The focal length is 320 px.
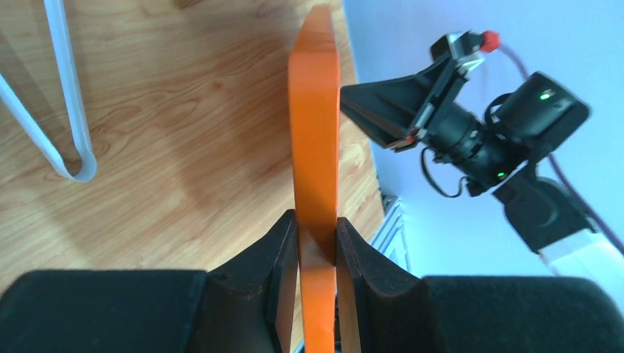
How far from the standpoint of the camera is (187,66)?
284 millimetres

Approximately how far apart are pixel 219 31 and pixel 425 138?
0.758 feet

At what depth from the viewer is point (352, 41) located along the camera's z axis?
1.866 ft

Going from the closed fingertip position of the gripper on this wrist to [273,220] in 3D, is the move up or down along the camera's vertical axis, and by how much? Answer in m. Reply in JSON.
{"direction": "down", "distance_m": 0.033}

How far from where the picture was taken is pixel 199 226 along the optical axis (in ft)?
1.018

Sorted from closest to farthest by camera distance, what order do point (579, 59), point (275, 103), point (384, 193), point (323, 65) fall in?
point (323, 65)
point (275, 103)
point (579, 59)
point (384, 193)

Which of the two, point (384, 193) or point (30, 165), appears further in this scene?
point (384, 193)

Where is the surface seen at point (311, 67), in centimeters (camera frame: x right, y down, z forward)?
(-0.2, -3.2, 9.1)

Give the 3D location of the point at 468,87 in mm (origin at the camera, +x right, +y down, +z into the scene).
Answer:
(243, -148, 509)

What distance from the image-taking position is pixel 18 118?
19.4 centimetres

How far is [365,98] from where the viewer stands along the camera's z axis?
324 millimetres

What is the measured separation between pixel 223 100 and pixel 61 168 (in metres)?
0.153

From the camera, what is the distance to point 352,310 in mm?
68

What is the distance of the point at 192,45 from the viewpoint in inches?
11.26

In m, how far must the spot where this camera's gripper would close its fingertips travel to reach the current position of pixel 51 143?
0.194

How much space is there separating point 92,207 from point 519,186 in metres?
0.378

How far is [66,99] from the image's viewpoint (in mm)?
213

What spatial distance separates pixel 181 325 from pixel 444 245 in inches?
30.23

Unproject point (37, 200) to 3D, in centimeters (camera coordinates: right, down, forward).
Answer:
(-18.7, 1.4, 20.9)

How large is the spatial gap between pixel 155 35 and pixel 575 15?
484 millimetres

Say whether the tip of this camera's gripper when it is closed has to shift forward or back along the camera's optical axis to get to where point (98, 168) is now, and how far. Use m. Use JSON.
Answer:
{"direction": "forward", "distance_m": 0.087}

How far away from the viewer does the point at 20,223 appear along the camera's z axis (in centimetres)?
20.4

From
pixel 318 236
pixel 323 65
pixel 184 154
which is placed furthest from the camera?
pixel 184 154

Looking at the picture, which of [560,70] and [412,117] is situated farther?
[560,70]

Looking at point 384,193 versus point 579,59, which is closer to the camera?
point 579,59

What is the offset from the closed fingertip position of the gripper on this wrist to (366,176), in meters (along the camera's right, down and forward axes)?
(0.088, -0.025, 0.427)

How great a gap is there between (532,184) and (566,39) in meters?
0.244
